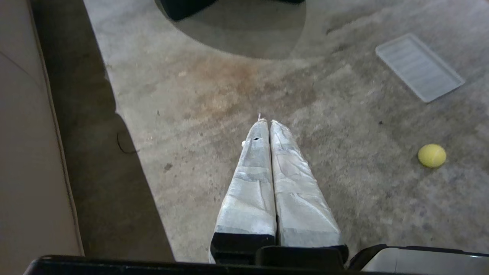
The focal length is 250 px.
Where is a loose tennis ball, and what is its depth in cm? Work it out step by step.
Location: (431, 155)
Edges: (432, 143), (432, 168)
Span in the image = 168 - 143 = 25 px
True span ≈ 7.1 cm
Depth = focal length × true span / span in the image = 250 × 7.1 / 25 = 71.0 cm
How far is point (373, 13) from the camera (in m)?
1.011
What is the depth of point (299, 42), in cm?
94.1
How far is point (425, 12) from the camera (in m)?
1.015
